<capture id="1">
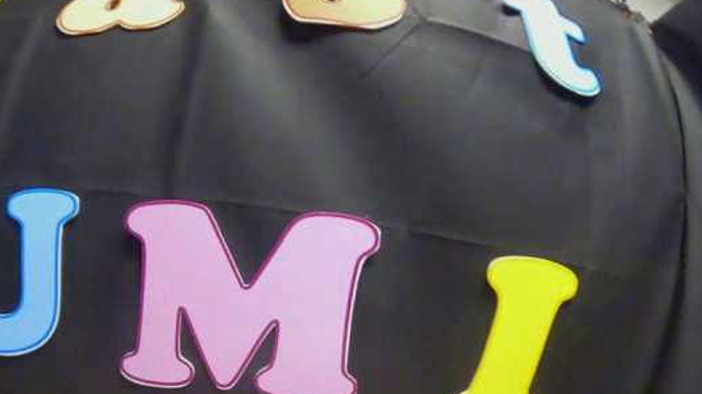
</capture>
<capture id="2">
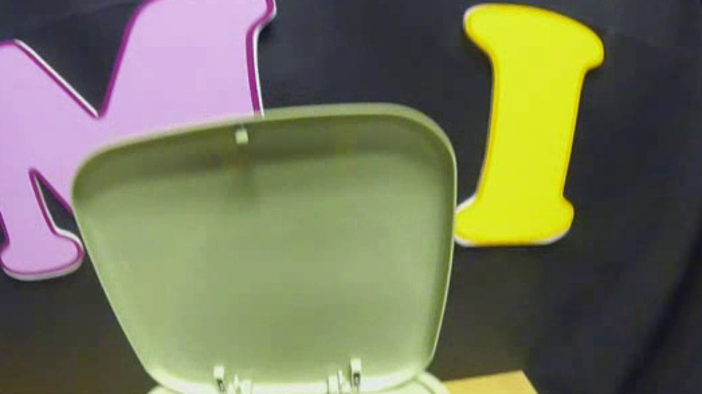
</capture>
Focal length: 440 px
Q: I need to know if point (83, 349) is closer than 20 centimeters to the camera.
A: nope
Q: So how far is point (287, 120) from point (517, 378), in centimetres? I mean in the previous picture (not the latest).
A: 54.1 centimeters
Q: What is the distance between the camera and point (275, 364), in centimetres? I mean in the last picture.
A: 24.7 centimeters
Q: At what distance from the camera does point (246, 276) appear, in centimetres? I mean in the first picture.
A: 55.0 centimeters
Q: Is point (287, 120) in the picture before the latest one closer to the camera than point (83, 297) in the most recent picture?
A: nope
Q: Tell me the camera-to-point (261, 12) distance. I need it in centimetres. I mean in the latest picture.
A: 33.8 centimeters
